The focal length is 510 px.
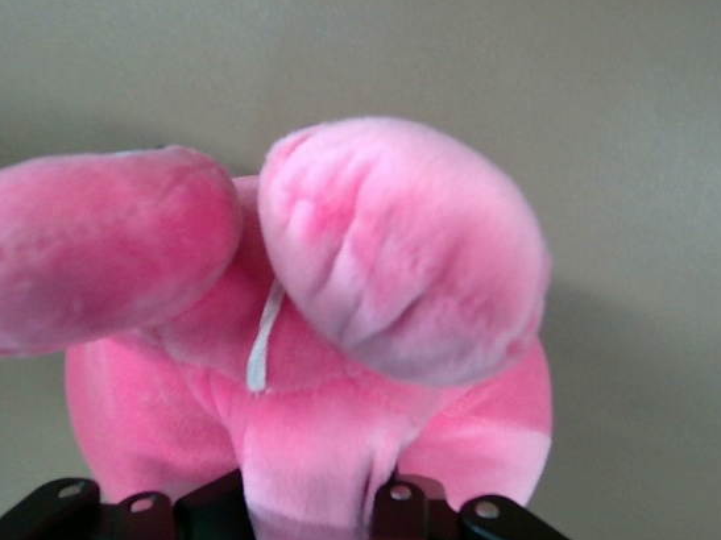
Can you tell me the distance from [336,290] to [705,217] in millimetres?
203

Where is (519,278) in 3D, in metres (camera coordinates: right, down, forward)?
(0.046, 0.002, 0.147)

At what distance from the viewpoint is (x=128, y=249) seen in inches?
5.64

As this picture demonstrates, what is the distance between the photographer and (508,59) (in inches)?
9.08

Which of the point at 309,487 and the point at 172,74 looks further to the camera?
the point at 172,74

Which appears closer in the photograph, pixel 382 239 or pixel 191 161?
pixel 382 239

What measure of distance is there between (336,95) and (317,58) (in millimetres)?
19

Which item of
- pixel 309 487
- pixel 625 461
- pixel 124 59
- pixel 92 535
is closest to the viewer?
pixel 92 535

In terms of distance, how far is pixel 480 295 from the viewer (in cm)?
14.2

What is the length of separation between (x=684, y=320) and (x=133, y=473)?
0.257 meters

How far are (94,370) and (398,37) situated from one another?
185 millimetres

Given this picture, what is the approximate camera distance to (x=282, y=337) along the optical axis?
155 millimetres

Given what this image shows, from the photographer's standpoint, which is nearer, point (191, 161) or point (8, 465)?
point (191, 161)

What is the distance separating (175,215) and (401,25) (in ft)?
0.468

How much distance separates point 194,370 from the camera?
15.7 cm

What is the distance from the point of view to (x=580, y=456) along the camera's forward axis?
0.894 feet

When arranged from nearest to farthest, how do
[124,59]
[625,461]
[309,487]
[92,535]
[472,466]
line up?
[92,535] < [309,487] < [472,466] < [124,59] < [625,461]

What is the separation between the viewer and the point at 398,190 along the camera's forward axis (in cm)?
14.4

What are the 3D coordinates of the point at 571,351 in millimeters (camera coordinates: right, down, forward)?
(109, 42, 260)

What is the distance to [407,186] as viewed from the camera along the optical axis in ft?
0.473

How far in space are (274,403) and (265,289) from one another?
3.8 centimetres

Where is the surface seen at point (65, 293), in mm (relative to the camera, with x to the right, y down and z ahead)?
(-80, 6, 139)

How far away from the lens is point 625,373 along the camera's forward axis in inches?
10.28
